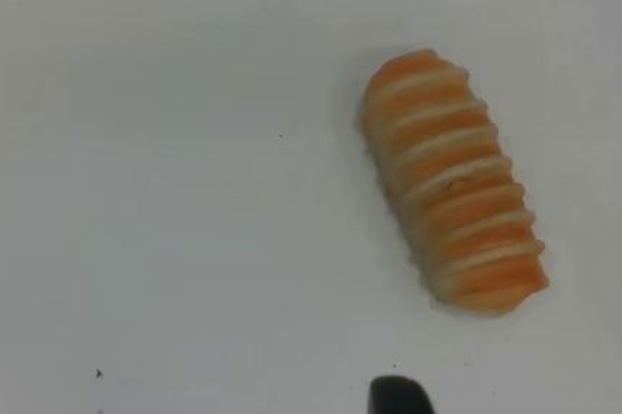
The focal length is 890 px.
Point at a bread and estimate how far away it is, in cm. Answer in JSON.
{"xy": [452, 191], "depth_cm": 44.5}
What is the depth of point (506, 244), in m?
0.437
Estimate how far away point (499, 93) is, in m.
0.504
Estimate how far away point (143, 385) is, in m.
0.458
